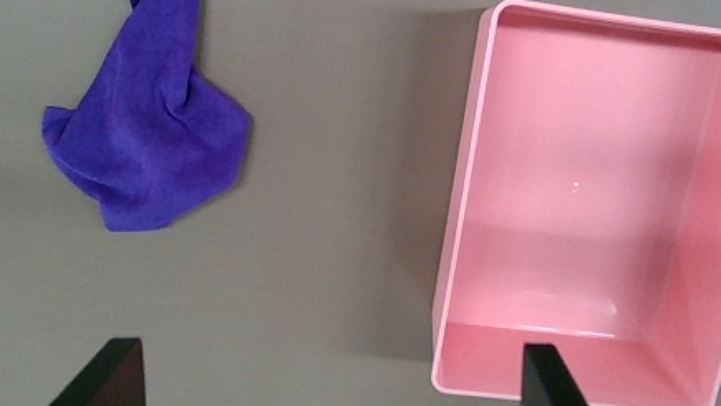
How far must the jaws travel forward to reach the level of the cloth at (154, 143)?
=> 39.3cm.
In order to align with the cloth, should the arm translate left or right?
=> Left.
